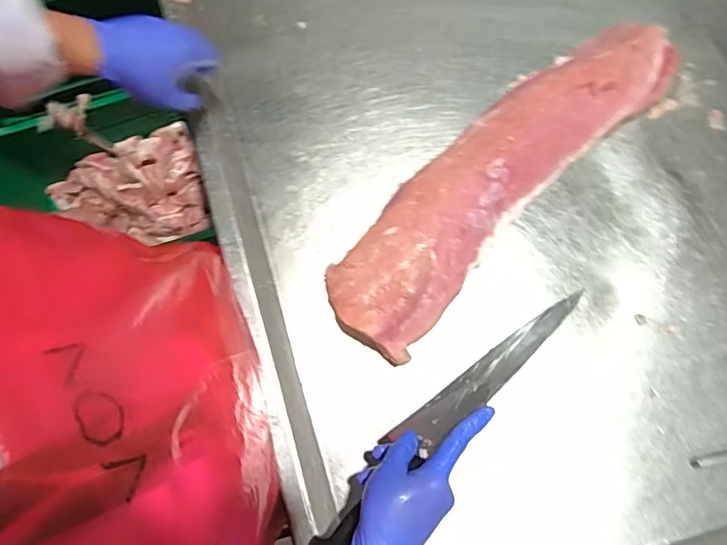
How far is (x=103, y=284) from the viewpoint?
0.324 m

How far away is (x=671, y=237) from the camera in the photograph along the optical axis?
24.65 inches

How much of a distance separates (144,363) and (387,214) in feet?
1.147

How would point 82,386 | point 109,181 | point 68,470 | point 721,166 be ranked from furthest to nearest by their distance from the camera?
point 109,181 → point 721,166 → point 82,386 → point 68,470

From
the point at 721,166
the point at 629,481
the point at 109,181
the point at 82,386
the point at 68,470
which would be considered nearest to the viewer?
the point at 68,470

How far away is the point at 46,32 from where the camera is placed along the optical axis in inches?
16.68

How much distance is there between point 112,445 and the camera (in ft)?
0.850

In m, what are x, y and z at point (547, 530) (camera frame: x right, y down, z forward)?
(0.200, 0.279, 0.556)

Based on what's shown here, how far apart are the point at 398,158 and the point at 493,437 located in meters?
0.362

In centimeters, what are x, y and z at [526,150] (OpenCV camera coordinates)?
(19.1, -14.3, 60.3)

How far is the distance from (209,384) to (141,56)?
336 mm

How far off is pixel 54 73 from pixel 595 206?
59.9 cm

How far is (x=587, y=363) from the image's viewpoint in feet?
1.974

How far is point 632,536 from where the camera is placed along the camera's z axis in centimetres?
54.5

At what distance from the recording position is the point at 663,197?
25.17 inches

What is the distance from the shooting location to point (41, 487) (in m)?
0.218

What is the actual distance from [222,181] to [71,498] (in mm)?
460

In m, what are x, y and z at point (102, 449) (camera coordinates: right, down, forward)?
(-0.128, 0.087, 0.252)

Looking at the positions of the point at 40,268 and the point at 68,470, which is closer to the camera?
the point at 68,470

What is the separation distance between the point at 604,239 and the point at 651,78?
0.713ft

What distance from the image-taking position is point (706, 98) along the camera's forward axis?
671mm

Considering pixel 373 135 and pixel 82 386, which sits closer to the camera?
pixel 82 386

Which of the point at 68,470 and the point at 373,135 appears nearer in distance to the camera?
the point at 68,470
